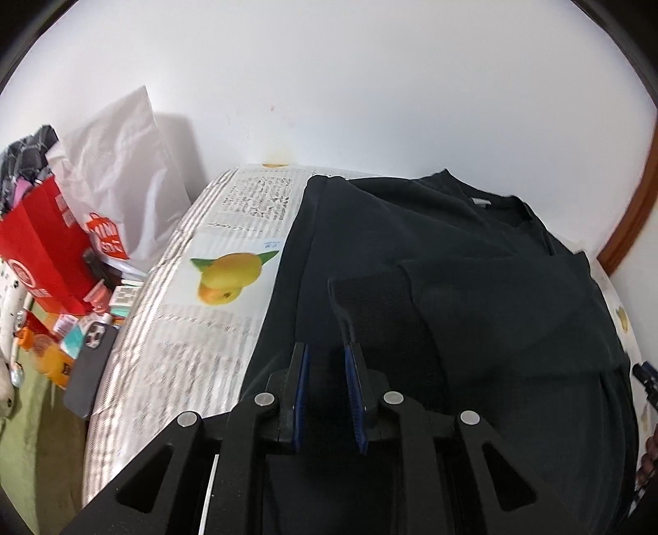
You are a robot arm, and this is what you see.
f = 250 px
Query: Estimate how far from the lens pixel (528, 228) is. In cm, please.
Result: About 33 centimeters
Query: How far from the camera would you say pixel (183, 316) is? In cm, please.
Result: About 18 centimeters
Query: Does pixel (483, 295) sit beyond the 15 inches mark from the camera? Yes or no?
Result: No
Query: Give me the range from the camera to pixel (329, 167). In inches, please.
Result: About 14 inches
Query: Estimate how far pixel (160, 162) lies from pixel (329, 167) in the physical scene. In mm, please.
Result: About 270 millimeters
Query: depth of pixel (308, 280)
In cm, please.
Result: About 20 centimeters
